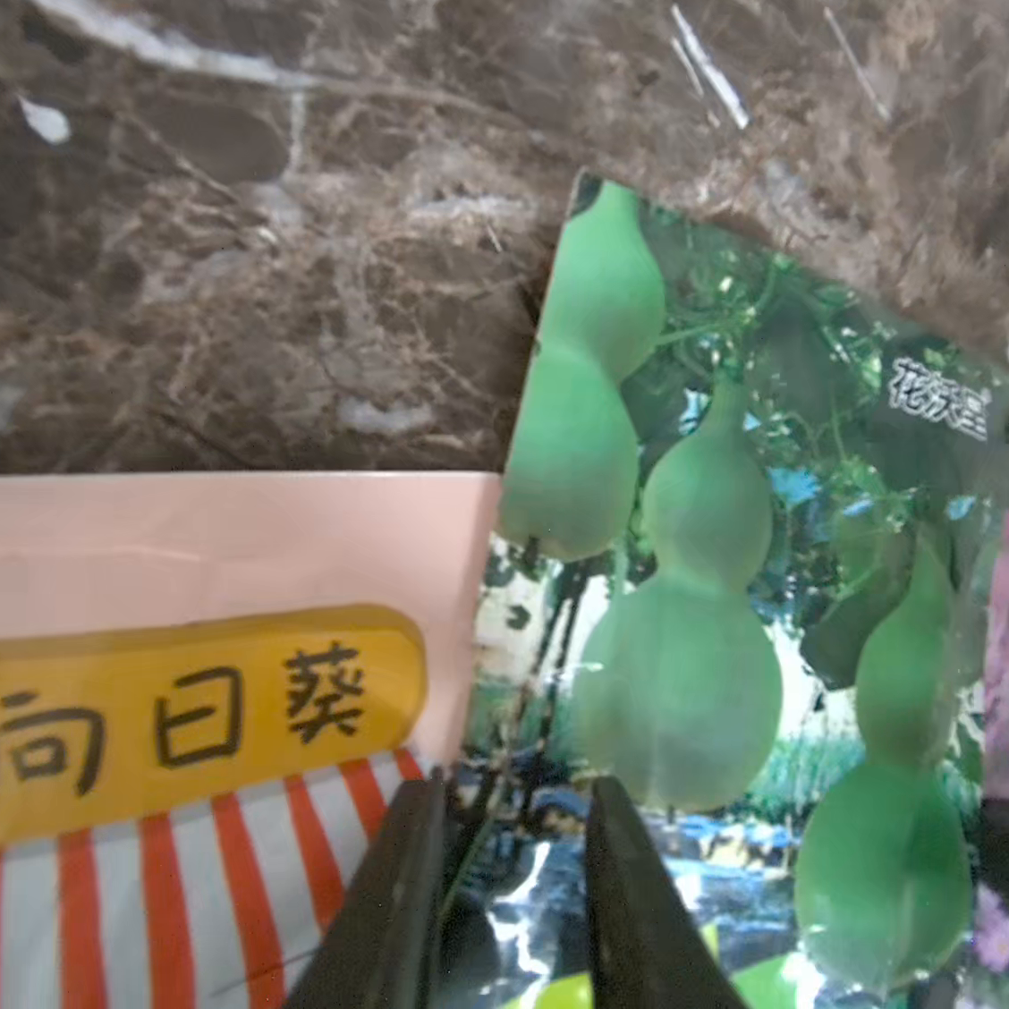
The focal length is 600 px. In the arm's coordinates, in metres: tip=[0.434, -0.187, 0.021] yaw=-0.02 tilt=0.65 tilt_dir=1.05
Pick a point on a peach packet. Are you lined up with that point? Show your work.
Peach packet: at (75, 576)
Spot straight below the gripper: (506, 811)
Error right in the picture ≈ -0.061 m
Error up in the picture ≈ 0.036 m
Picture right, in the arm's axes = (cos(yaw), sin(yaw)) = (cos(-0.02), sin(-0.02)) = (1.000, -0.020)
Picture up, in the arm's axes = (-sin(yaw), cos(yaw)) = (0.020, 1.000)
Move = error right × picture right + error up × picture up = -0.061 × (1.000, -0.020) + 0.036 × (0.020, 1.000) = (-0.060, 0.037) m
New position = tip + move = (0.434, -0.187) + (-0.060, 0.037) = (0.374, -0.150) m
Length of the move = √((-0.060)² + 0.037²) = 0.070 m
Lined up (within 0.02 m)? 0.070 ≥ 0.02, so no
